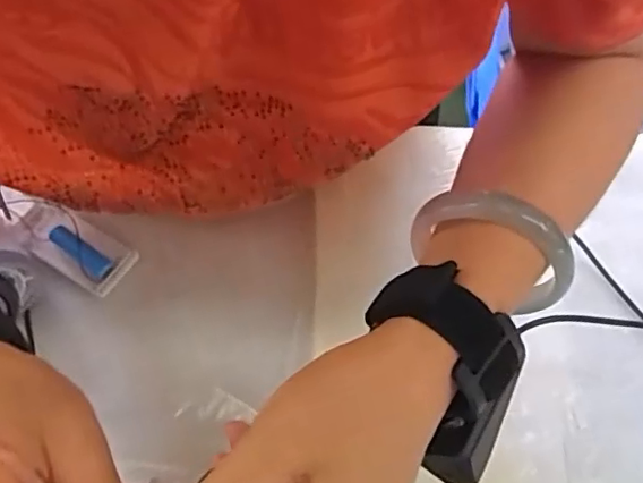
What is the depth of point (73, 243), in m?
0.451
